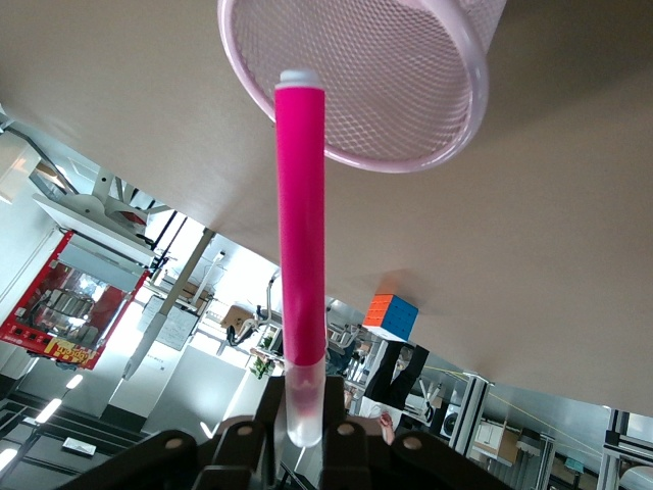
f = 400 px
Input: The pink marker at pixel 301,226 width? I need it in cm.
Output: about 1.3 centimeters
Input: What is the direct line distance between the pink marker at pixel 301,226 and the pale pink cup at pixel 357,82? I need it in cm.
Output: about 9.1 centimeters
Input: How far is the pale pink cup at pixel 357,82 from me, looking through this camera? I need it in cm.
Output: about 17.1 centimeters
